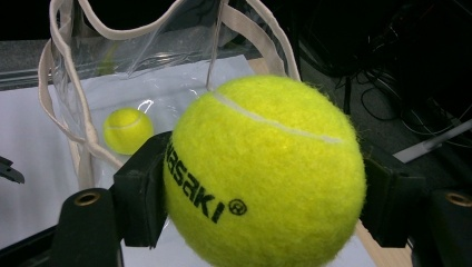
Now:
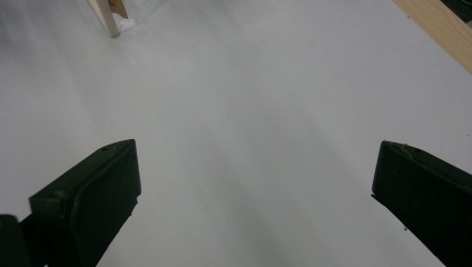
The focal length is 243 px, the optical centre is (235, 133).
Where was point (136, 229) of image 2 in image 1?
out of view
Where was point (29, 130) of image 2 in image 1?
out of view
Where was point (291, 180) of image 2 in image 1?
out of view
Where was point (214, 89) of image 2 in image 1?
out of view
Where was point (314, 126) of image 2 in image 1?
out of view
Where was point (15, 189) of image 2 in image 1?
out of view
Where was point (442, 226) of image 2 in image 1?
on the gripper
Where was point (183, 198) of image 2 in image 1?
out of view
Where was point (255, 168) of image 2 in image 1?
out of view
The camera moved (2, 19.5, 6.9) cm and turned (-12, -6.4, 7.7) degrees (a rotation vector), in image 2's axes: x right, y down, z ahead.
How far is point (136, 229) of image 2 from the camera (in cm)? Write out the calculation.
In image 1: out of view, so can't triangulate
Estimated depth ≈ 20.2 cm
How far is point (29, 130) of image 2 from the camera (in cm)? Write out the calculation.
In image 1: out of view, so can't triangulate
Estimated depth ≈ 22.4 cm
